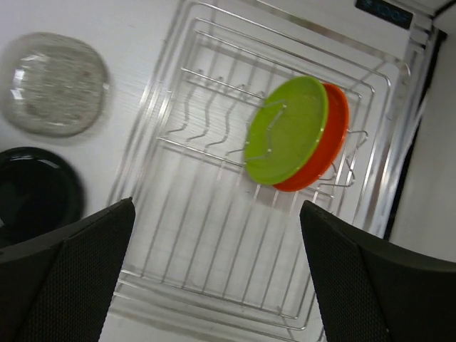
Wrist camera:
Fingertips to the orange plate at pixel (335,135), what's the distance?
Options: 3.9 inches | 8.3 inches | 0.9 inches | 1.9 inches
8.3 inches
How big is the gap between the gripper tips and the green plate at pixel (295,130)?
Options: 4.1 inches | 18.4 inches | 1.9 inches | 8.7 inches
8.7 inches
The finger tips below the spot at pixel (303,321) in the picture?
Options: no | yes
no
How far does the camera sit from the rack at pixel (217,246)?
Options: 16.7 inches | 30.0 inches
16.7 inches
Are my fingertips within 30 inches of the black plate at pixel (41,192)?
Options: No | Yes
Yes
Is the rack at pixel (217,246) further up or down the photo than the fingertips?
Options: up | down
down
